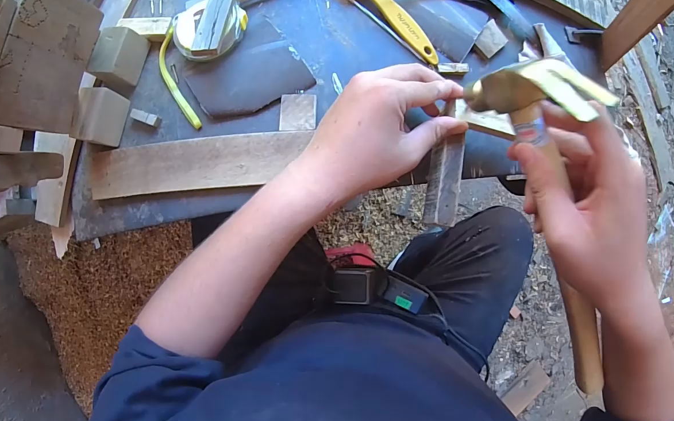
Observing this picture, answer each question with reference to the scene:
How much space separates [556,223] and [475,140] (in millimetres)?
169

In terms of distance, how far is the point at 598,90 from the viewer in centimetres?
14.5

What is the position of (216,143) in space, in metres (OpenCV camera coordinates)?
(-0.110, -0.062, 0.305)

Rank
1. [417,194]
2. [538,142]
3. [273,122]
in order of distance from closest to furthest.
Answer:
[538,142] → [273,122] → [417,194]

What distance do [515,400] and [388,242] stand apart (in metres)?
0.847

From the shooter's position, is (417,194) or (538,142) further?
(417,194)

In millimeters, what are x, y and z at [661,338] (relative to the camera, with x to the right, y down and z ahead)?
(248, 91, 169)

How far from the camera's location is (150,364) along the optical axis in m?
0.243

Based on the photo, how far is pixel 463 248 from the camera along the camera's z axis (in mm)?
614

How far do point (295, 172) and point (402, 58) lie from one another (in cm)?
16.6

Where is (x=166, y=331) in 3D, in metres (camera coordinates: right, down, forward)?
(-0.150, 0.100, 0.268)

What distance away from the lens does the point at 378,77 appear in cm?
24.5

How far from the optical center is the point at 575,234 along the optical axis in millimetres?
173

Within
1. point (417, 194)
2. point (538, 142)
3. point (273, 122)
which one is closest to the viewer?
point (538, 142)

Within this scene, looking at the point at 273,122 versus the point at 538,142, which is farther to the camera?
the point at 273,122

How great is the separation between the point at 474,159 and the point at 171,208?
297mm

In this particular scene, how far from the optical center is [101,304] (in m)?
0.909

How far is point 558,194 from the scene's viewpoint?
0.607 ft

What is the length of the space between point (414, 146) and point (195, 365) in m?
0.251

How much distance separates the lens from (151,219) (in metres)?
0.313

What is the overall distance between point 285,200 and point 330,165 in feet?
0.137

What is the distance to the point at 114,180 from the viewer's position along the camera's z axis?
0.298 metres
